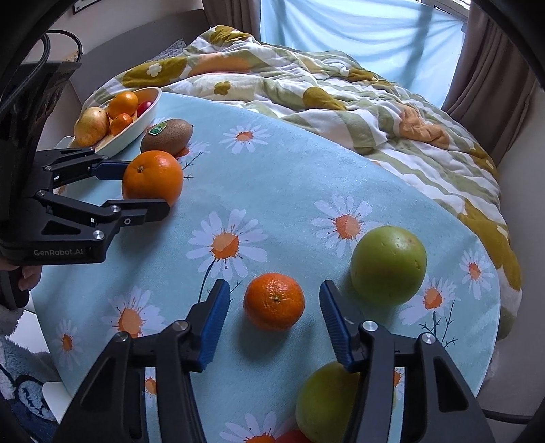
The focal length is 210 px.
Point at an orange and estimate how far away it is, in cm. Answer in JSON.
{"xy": [273, 297], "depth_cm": 10.3}
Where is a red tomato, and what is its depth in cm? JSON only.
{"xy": [144, 105], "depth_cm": 22.7}
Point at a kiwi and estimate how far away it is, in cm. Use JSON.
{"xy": [171, 139], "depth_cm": 18.4}
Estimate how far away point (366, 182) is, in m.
0.184
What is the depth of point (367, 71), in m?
0.733
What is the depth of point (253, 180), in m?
0.185
